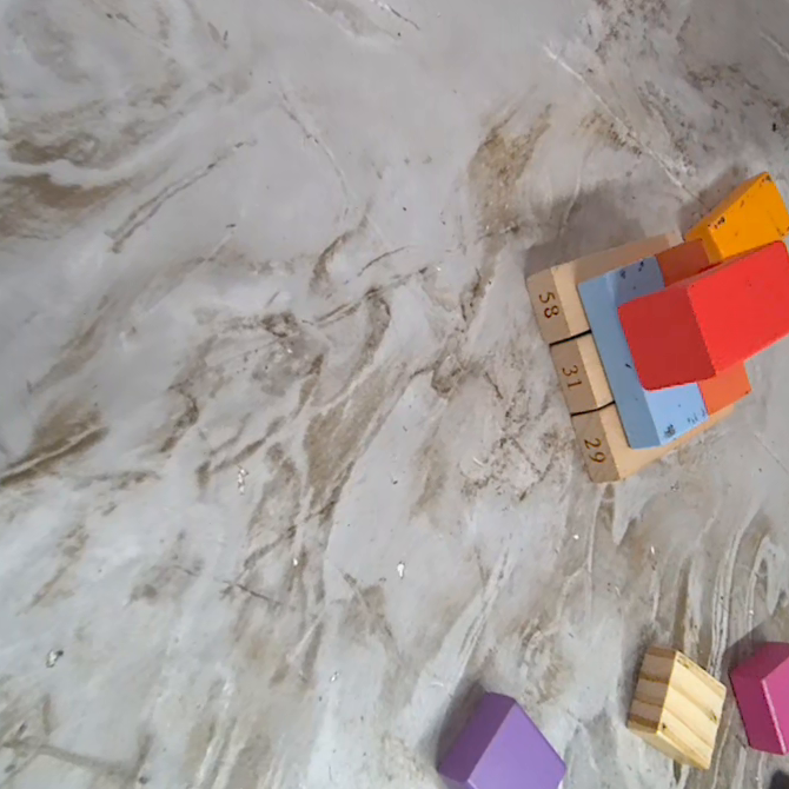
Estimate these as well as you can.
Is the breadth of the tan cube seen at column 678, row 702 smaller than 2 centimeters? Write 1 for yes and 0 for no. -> 0
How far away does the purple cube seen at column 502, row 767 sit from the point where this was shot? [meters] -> 0.244 meters
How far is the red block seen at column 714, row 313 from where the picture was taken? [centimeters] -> 25.9 centimeters
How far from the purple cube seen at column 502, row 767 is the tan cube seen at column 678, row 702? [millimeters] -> 83 millimeters
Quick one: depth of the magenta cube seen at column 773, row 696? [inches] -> 12.3 inches
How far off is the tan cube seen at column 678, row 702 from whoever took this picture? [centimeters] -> 28.8 centimeters
